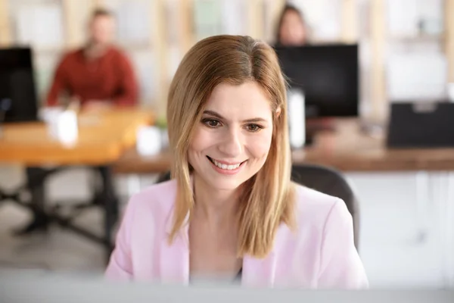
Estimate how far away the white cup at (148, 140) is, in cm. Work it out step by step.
Endpoints: (148, 125), (148, 156)
True size: about 10.3 cm
Size in the image = 156 - 125 = 31 px
Focal length: about 570 px
Distance = focal length * true size / size in the image = 570 * 10.3 / 31 = 189.4 cm
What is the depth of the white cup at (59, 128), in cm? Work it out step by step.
Endpoints: (60, 107), (60, 142)
True size: about 13.0 cm
Size in the image = 142 - 107 = 35 px
Distance = focal length * true size / size in the image = 570 * 13.0 / 35 = 211.7 cm
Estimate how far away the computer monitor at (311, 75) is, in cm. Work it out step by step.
Endpoints: (274, 49), (357, 49)
True size: about 27.3 cm
Size in the image = 357 - 274 = 83 px
Distance = focal length * true size / size in the image = 570 * 27.3 / 83 = 187.5 cm
